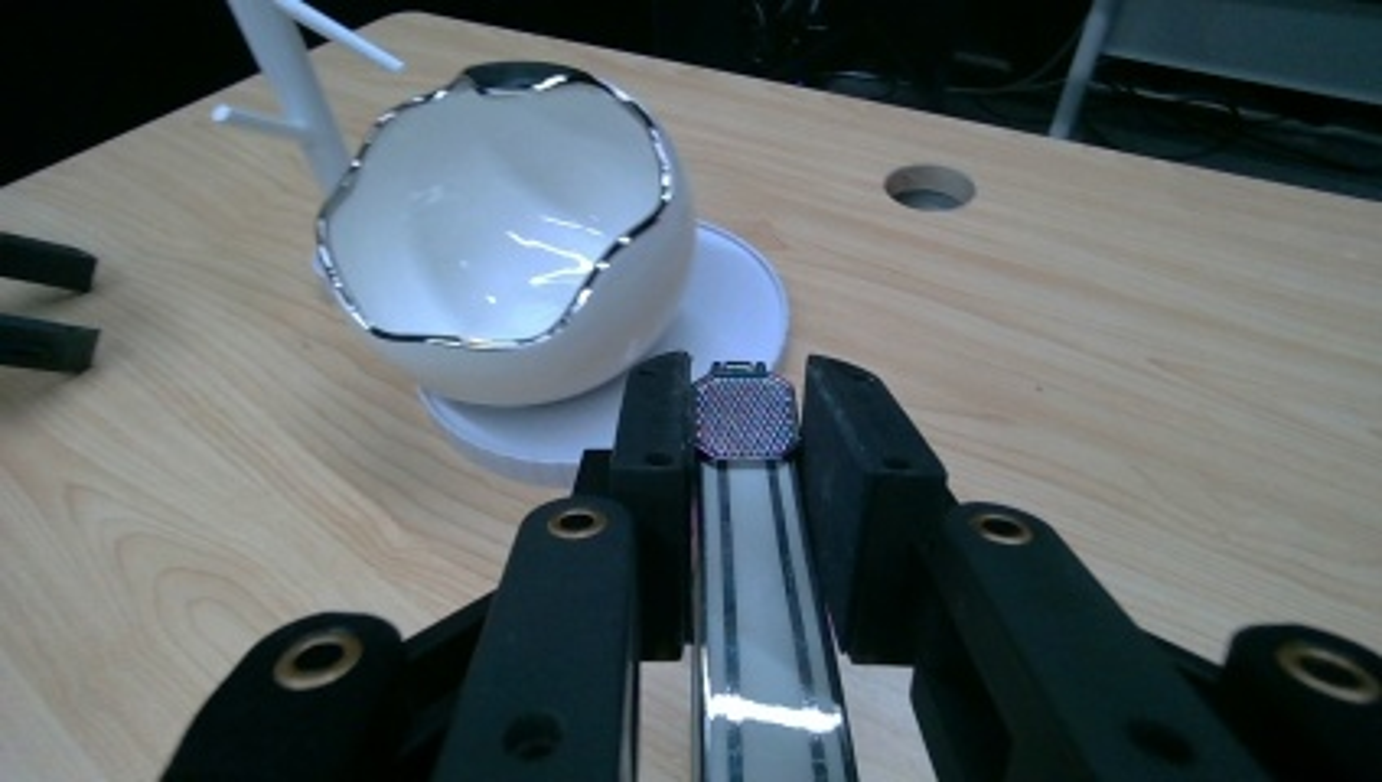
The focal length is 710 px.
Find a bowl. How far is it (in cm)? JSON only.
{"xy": [506, 219], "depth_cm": 31.3}
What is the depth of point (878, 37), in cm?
174.8
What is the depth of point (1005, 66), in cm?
182.7
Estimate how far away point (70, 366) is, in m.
0.333
